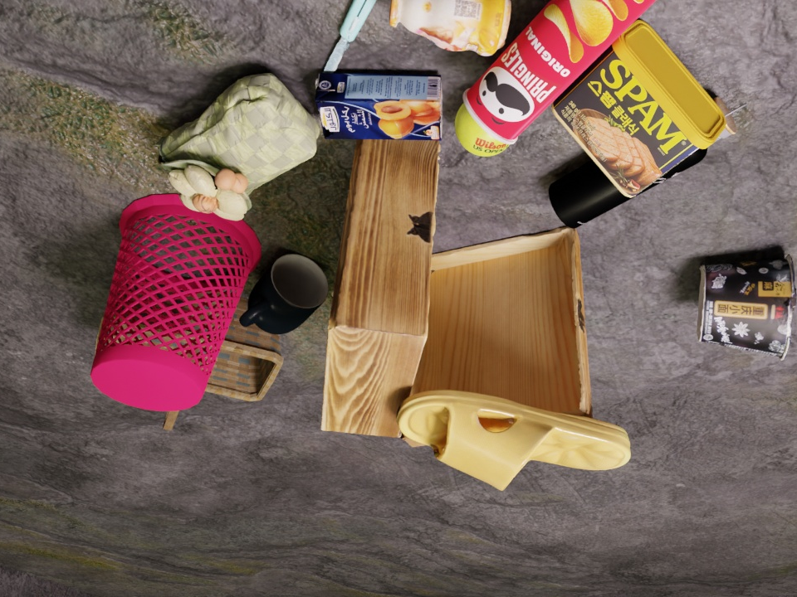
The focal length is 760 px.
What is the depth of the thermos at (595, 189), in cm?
84.2
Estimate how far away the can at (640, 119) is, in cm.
75.3
